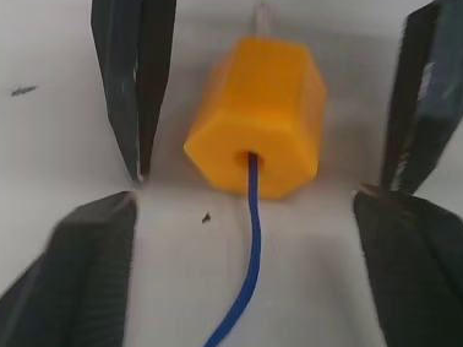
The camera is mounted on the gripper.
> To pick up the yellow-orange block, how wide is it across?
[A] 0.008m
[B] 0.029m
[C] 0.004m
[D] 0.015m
[B] 0.029m
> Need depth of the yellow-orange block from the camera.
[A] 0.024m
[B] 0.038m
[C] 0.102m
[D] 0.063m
[C] 0.102m
